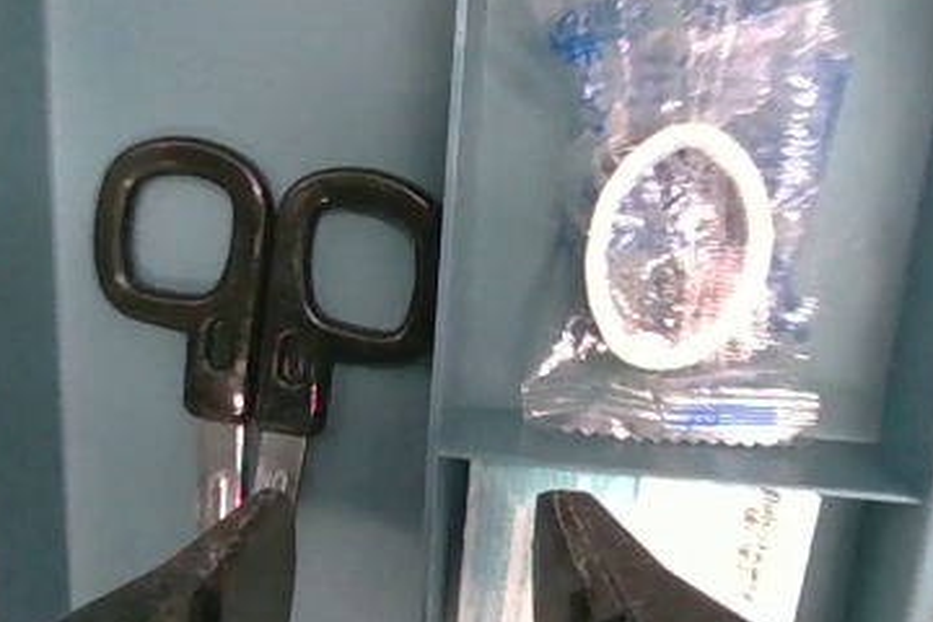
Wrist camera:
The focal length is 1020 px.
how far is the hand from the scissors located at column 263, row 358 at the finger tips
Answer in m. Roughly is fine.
0.04 m
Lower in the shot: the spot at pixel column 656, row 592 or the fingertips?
the spot at pixel column 656, row 592
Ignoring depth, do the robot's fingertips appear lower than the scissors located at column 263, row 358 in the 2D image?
yes
